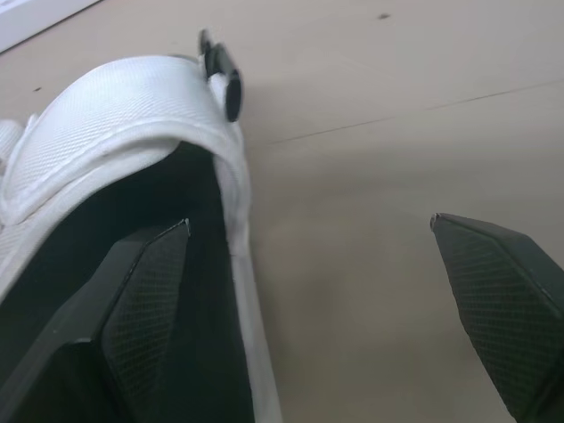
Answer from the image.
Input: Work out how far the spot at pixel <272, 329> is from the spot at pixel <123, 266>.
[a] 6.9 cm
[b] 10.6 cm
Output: [a]
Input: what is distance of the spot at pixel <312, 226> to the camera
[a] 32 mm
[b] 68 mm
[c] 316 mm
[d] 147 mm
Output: [d]
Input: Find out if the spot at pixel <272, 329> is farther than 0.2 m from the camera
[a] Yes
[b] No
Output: [b]
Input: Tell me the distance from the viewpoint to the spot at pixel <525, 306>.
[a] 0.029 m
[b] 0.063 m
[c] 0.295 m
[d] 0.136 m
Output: [b]
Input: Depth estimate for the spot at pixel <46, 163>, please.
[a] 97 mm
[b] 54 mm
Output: [a]
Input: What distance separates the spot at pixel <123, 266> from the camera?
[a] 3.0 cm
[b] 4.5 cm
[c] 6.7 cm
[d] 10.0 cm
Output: [c]
